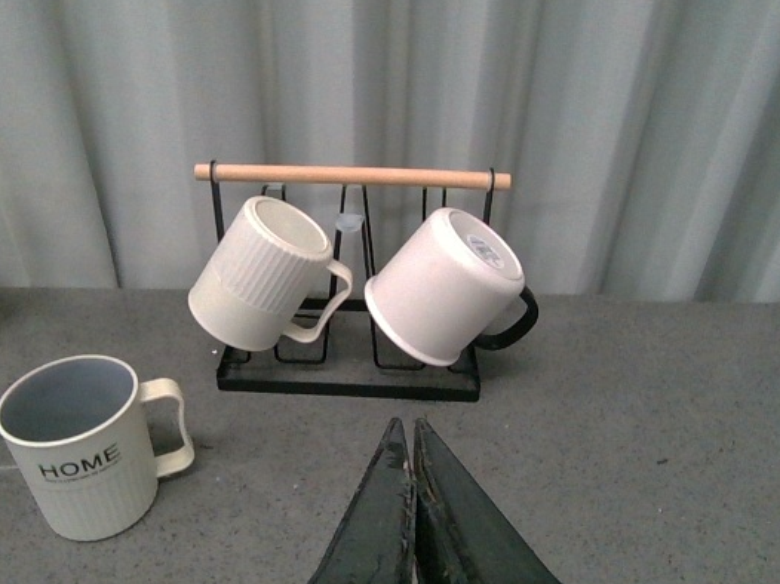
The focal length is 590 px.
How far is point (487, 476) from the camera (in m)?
0.43
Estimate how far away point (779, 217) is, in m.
0.60
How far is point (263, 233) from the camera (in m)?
0.41
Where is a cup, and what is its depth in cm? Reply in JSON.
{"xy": [71, 420], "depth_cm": 39.9}
